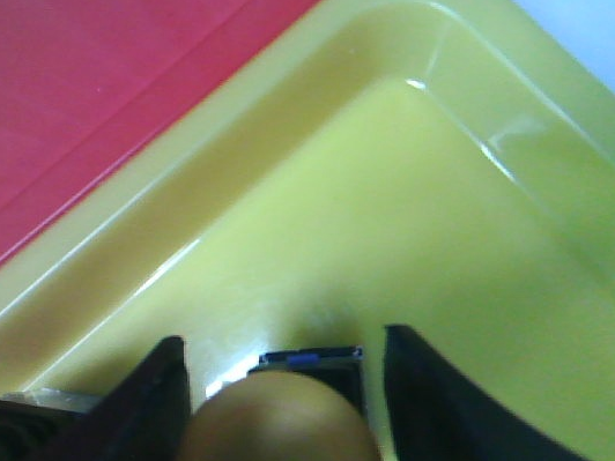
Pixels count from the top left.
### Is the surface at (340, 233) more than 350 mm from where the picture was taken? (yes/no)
No.

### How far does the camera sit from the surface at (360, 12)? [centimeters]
16.5 cm.

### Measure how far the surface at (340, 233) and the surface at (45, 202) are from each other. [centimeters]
9.1 cm.

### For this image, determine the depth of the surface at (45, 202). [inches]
6.7 in.

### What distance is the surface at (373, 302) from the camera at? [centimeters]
17.9 cm.

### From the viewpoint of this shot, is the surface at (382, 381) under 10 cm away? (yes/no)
No.

